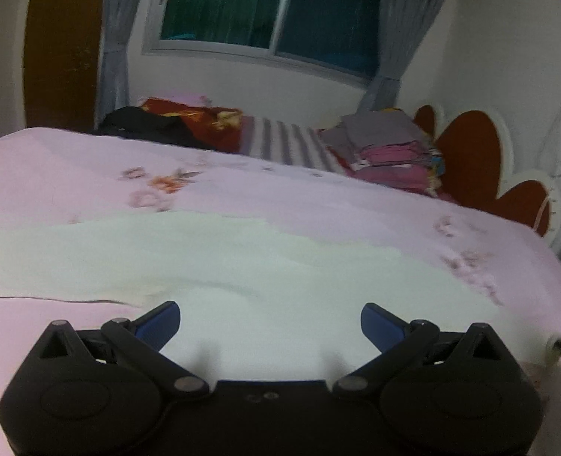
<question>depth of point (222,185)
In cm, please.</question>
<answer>Roughly 45.2 cm from the viewpoint.</answer>
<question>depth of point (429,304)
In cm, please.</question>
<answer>Roughly 33.3 cm from the viewpoint.</answer>
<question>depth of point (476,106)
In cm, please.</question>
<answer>Roughly 123.8 cm from the viewpoint.</answer>
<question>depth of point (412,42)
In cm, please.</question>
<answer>Roughly 148.5 cm from the viewpoint.</answer>
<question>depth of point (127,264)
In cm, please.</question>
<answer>Roughly 27.9 cm from the viewpoint.</answer>
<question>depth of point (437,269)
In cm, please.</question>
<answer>Roughly 42.0 cm from the viewpoint.</answer>
